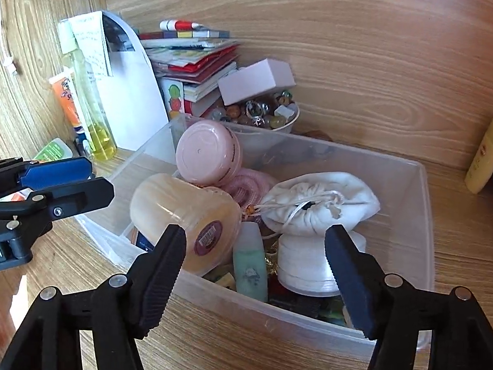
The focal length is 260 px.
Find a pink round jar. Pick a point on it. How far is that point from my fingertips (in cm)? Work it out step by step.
Where the fingertips would meet: at (256, 236), depth ≈ 12.9 cm
Pink round jar: at (208, 147), depth ≈ 22.5 cm
Forward = object depth - fingertip depth = 22.5 - 12.9 = 9.6 cm
Right of the fingertips ≈ -4.2 cm
Down from the fingertips ≈ -5.3 cm
Total distance = √(forward² + right² + down²) = √(9.6² + (-4.2)² + (-5.3)²) = 11.7 cm
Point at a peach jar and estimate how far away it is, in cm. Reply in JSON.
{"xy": [183, 214], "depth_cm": 15.2}
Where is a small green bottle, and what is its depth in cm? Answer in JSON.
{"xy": [252, 260], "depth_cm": 18.7}
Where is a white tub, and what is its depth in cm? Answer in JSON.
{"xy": [308, 264], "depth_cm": 16.2}
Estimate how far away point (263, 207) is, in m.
0.21
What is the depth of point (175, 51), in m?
0.27
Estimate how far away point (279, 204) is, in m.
0.20
